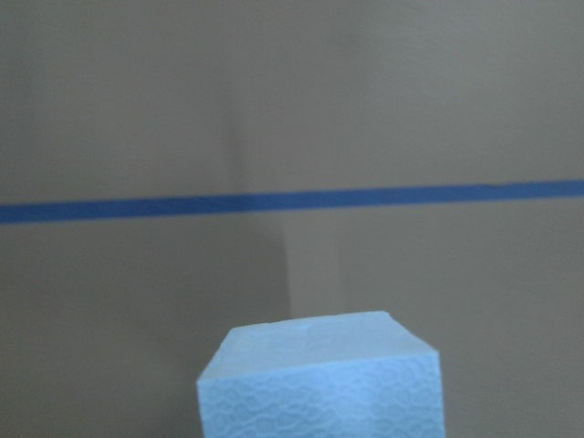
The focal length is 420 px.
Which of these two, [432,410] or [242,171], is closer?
[432,410]

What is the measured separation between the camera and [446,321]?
234mm

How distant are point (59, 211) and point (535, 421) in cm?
28.3

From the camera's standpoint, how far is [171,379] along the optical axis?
8.70 inches

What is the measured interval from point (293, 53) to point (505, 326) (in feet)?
0.634

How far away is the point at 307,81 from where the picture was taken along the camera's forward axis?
0.236 metres

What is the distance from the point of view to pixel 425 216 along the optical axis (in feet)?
0.773

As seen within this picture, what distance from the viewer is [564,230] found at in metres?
0.243

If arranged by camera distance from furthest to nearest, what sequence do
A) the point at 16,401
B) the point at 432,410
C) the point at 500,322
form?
the point at 500,322
the point at 16,401
the point at 432,410

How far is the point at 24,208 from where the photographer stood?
0.709ft

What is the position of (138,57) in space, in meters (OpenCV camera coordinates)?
(-0.082, -0.087, 0.225)

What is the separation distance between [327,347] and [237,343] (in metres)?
0.032

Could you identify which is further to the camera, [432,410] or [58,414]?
[58,414]

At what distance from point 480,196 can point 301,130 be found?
10.8cm

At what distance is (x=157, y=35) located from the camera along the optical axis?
0.744ft

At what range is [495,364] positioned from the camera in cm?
23.6

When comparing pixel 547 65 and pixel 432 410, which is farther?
pixel 547 65

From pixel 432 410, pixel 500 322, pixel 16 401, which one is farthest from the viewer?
pixel 500 322

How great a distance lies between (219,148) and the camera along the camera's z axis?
229mm

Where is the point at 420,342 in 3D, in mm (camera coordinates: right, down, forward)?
(39, 37, 129)

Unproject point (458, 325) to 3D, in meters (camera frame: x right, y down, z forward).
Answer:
(0.092, 0.058, 0.235)

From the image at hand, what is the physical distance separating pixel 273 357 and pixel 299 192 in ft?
0.392

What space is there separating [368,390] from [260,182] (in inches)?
5.46
